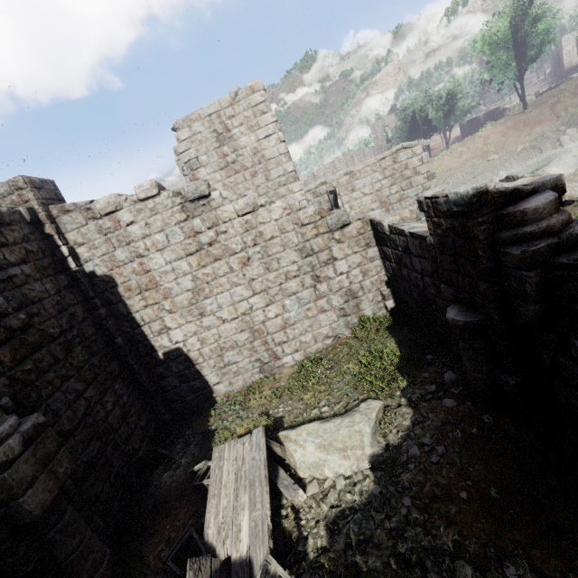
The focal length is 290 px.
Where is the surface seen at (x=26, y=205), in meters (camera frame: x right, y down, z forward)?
(-7.05, -2.25, 7.77)

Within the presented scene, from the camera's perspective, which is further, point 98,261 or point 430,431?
point 98,261

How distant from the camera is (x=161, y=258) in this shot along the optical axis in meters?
8.64

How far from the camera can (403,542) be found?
4.00 meters

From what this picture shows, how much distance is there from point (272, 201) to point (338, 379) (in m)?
5.43

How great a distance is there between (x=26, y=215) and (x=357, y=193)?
483 inches

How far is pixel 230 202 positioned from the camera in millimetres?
8469

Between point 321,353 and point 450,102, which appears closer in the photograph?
point 321,353

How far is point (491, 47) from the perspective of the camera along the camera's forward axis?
113 ft

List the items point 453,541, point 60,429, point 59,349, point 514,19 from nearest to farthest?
1. point 453,541
2. point 60,429
3. point 59,349
4. point 514,19

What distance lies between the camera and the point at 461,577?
344 cm

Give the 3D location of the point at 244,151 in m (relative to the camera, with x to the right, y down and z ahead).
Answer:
(-1.94, -5.97, 12.52)

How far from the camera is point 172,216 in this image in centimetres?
840

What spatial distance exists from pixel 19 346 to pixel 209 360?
4.77 m

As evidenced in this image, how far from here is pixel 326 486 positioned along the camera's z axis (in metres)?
5.26

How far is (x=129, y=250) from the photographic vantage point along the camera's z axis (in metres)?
8.51

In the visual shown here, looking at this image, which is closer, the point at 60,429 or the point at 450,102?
the point at 60,429

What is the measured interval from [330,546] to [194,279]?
7.08 metres

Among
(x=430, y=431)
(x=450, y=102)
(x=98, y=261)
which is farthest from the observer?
(x=450, y=102)

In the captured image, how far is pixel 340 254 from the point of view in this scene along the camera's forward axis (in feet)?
30.1

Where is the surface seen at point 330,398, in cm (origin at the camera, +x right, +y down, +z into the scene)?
(105, 281, 740)

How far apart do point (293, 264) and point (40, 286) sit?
661 centimetres

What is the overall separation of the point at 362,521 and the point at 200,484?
3.41 metres
